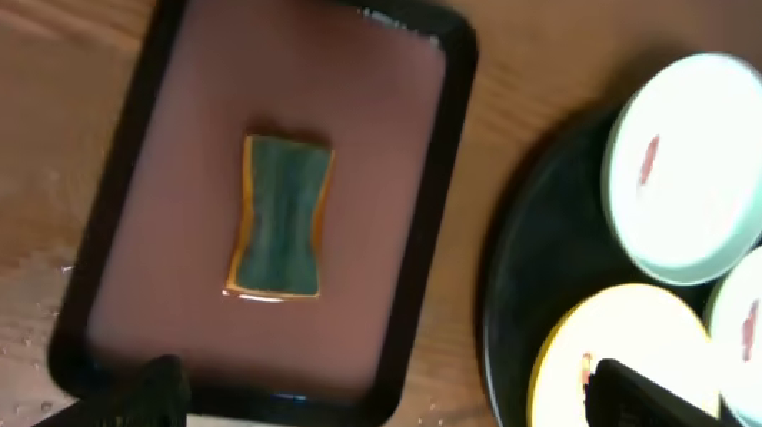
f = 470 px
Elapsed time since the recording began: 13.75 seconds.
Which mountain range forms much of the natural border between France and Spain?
The Pyrenees form much of the natural border between France and Spain.

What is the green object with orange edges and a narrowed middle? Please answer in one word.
Sponge

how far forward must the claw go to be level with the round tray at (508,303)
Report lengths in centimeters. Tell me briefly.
Still 21.3 cm.

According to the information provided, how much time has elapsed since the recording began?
13.75 seconds

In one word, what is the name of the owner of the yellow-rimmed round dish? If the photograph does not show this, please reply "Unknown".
Unknown

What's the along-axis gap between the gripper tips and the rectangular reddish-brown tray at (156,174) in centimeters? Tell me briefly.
18.3 cm more.

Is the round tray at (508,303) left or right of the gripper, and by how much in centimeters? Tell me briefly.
I'd say 9.0 cm to the right.

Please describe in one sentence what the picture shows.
The picture shows a green and orange sponge in a dark-rimmed rectangular tray on a wooden surface, beside several pale round dishes on a dark round tray.

